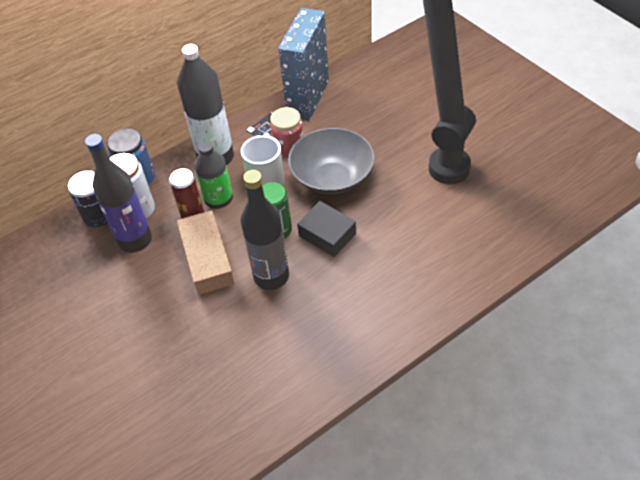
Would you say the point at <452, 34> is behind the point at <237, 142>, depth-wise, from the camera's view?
No.
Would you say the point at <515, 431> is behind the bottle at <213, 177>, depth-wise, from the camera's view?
Yes.
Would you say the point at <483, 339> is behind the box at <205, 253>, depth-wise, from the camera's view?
Yes.
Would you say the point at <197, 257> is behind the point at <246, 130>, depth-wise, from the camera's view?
No.
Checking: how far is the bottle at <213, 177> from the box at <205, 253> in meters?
0.17 meters.
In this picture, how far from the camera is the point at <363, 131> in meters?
1.77 meters.
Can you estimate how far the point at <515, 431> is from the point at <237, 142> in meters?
1.11 meters.
